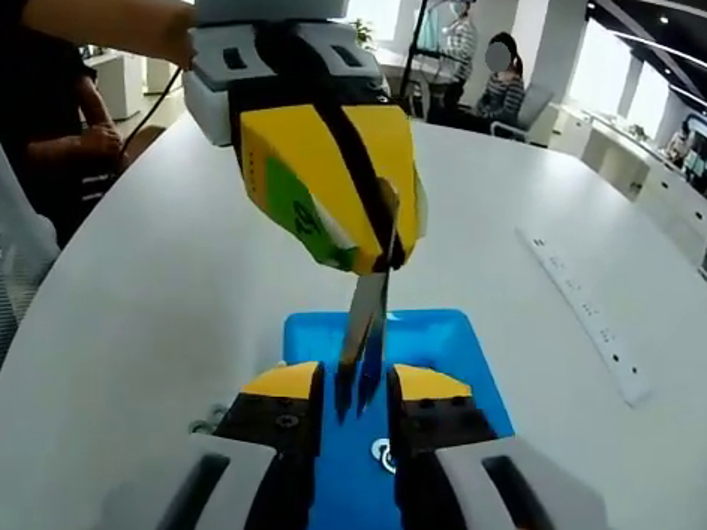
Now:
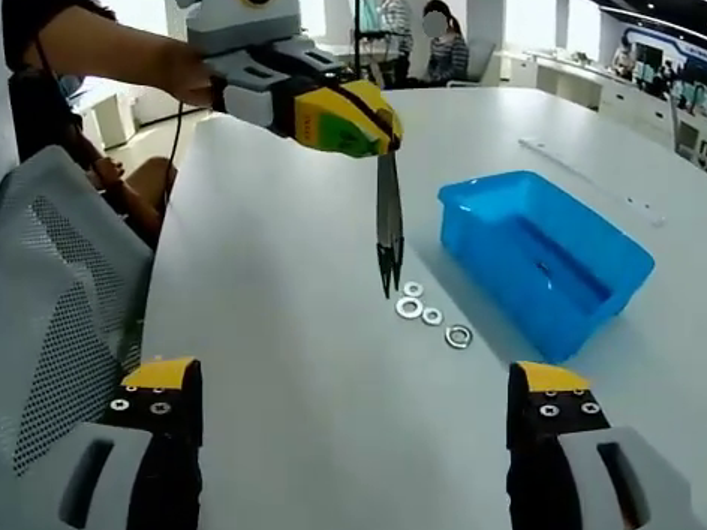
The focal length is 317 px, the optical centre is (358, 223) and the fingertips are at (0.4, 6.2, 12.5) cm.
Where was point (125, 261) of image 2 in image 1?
[32, 256]
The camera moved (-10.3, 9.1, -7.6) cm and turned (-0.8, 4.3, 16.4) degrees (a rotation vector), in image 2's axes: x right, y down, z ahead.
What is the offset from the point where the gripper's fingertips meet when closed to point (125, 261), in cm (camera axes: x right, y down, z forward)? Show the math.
Same point in image 1: (32, 256)
Lens distortion: too large to triangulate
Depth ~ 24.3 cm
Right of the camera ~ -22.4 cm
Down from the camera ~ 3.6 cm
From the fingertips = (right, down, depth) - fingertips = (-22.4, 3.6, 24.3) - (0.4, 6.2, 12.5) = (-22.8, -2.6, 11.8) cm
If I closed now, would that point be between the fingertips? no
